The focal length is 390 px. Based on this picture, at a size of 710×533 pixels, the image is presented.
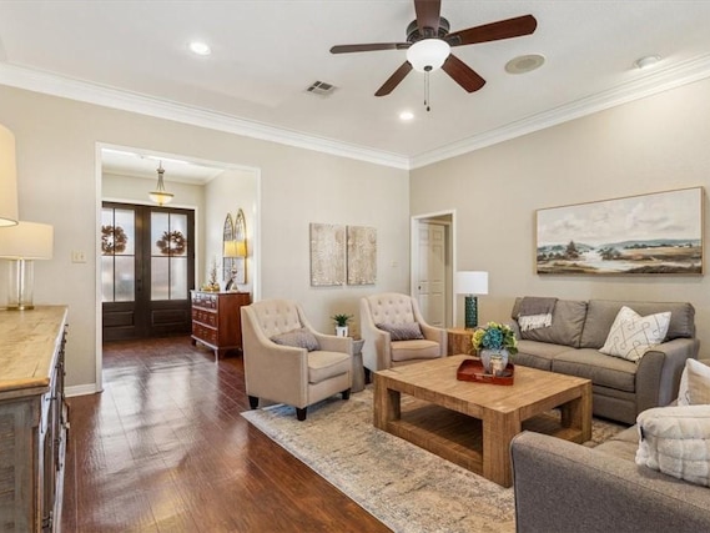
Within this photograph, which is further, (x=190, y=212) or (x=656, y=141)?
(x=190, y=212)

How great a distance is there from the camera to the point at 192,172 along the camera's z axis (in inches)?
281

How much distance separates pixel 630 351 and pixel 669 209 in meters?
1.41

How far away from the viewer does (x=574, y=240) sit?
13.9 feet

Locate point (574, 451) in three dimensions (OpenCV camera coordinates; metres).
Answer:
(0.68, 0.57, 1.22)

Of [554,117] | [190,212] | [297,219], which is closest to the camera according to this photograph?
[554,117]

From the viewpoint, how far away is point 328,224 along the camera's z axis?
553 cm

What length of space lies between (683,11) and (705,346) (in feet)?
8.67

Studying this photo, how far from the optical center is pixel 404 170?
6.36 meters

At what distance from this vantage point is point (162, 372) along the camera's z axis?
4.77 m

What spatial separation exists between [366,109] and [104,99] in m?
2.66

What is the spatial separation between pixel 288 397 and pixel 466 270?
3.22 meters

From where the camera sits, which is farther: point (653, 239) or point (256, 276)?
point (256, 276)

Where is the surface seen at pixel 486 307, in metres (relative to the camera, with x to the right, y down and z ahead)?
(1.72, 0.54, 5.15)

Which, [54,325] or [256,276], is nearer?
[54,325]

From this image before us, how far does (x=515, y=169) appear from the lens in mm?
4846

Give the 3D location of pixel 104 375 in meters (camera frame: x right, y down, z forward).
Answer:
(-2.95, 1.27, 4.61)

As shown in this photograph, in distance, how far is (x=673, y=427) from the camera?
104 cm

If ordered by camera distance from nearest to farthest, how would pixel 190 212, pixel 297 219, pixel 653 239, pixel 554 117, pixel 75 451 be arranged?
1. pixel 75 451
2. pixel 653 239
3. pixel 554 117
4. pixel 297 219
5. pixel 190 212

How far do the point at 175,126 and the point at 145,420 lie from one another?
3.01 meters

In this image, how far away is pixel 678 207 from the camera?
351cm

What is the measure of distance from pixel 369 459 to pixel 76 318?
124 inches

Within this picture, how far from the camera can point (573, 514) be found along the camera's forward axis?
3.83 ft
